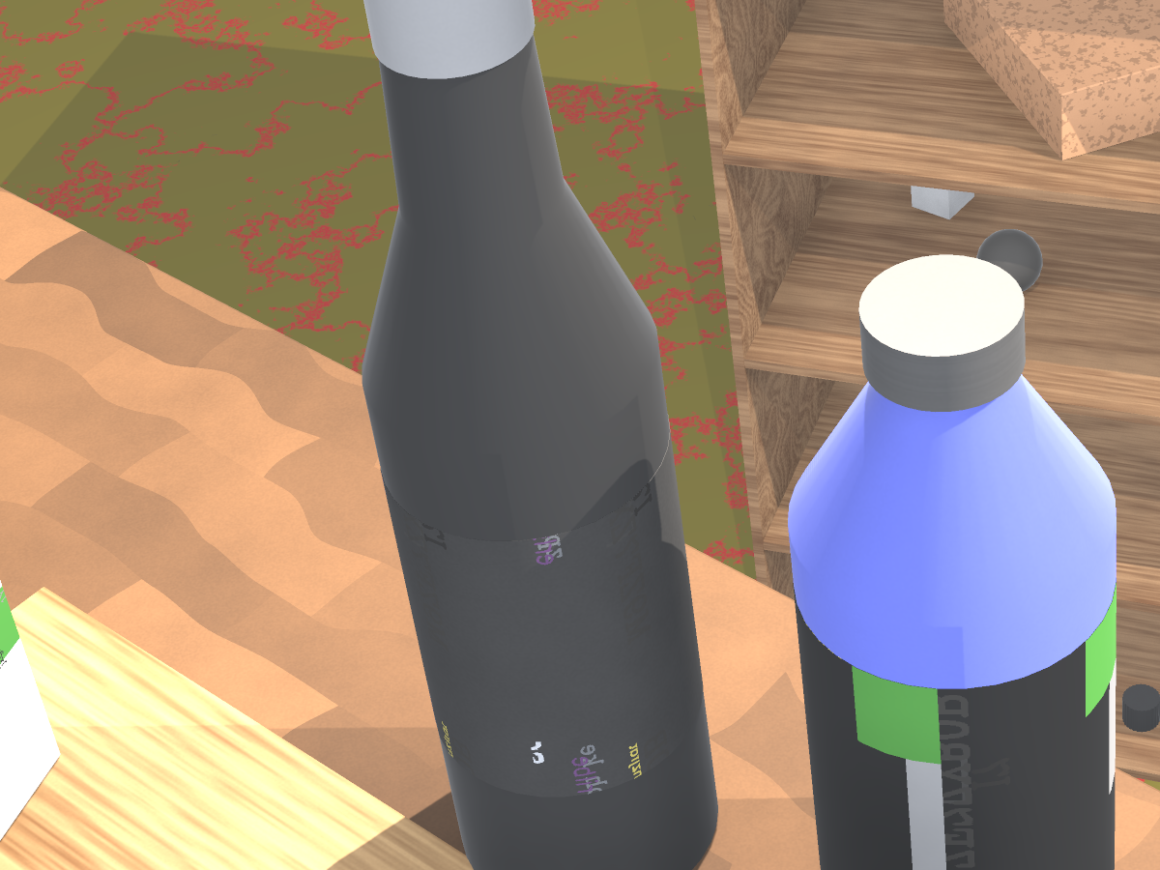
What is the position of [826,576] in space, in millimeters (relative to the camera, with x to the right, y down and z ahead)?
(47, 27, 533)

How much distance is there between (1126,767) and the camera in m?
1.81

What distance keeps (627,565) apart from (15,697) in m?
0.17

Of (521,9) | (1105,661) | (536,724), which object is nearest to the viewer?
(521,9)

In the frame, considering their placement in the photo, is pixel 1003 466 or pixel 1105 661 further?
pixel 1105 661

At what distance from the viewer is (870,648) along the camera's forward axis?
1.751ft

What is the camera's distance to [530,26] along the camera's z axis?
50.8cm

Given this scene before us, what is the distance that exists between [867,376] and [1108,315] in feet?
3.94

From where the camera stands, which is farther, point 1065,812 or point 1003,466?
point 1065,812

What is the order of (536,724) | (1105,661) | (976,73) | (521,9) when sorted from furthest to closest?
(976,73) > (536,724) > (1105,661) > (521,9)

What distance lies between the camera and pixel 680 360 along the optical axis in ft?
7.21

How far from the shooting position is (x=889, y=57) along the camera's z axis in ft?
5.43

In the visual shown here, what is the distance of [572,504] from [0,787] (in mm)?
189

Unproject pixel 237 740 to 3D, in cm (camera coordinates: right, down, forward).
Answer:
(-8.3, 7.4, 68.4)

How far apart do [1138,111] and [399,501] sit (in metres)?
1.06

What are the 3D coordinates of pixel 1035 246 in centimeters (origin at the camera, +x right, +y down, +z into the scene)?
(27.5, -11.3, 169.6)

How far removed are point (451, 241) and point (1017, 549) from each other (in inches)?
4.71

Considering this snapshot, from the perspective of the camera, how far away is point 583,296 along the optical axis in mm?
537

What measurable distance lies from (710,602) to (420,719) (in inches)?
3.10

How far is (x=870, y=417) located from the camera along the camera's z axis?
0.52m

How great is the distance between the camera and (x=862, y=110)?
1618 mm

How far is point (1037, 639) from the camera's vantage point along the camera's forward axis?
528mm

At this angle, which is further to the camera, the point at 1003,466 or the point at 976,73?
the point at 976,73
